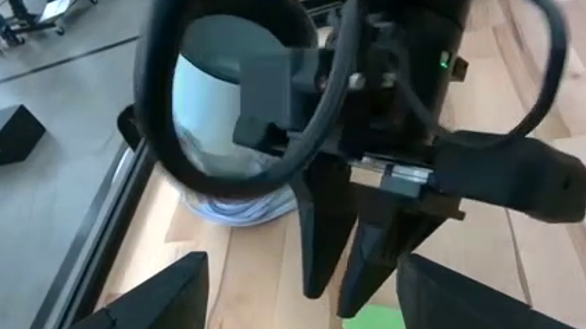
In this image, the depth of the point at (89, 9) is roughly 398.8 cm.
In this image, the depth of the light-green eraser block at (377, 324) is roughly 30.7 cm.
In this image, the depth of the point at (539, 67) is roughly 43.7 cm.
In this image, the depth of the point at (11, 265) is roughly 192.2 cm.
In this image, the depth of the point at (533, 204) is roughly 16.6 cm.
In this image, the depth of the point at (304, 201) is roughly 25.3 cm.
